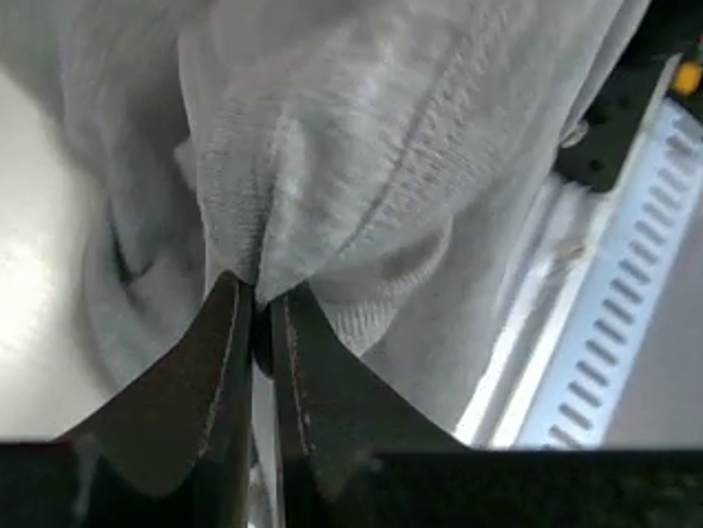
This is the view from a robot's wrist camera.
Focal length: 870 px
[request] Tell me whether point 443,164 is closer to the camera than point 82,173.
[reply] yes
[request] distance from camera to point 51,171, in mm? Tell me briefly.
[reply] About 319mm from the camera.
[request] What's the camera depth reading for point 363,62, in mm? Tell me briefly.
[reply] About 126mm.
